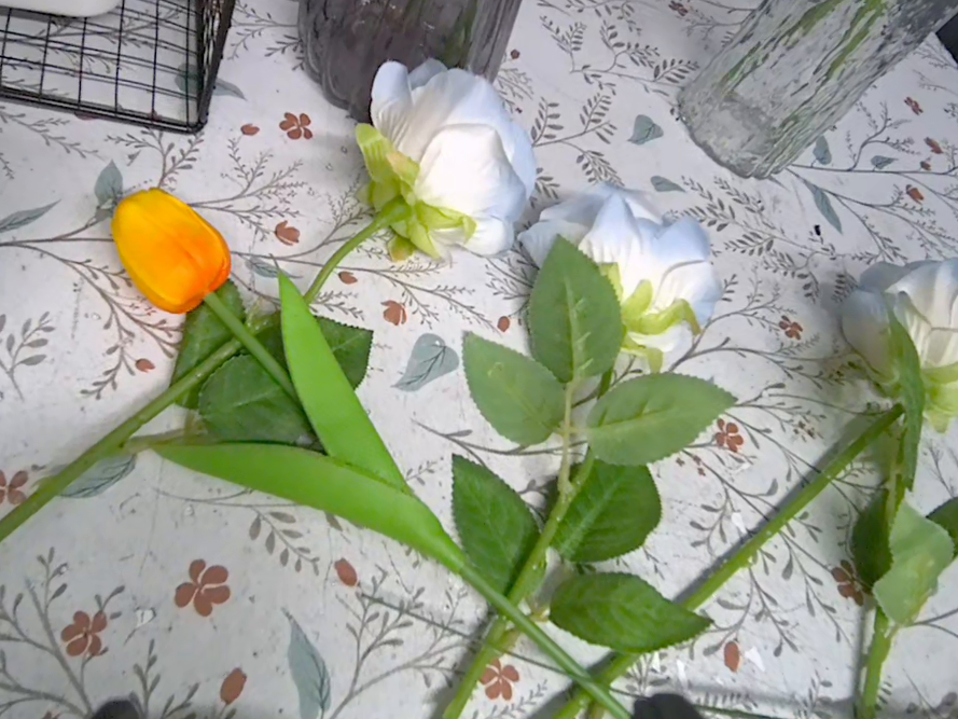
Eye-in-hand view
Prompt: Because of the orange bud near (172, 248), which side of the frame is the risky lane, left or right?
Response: left

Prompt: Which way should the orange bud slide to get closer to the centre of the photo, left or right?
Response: right

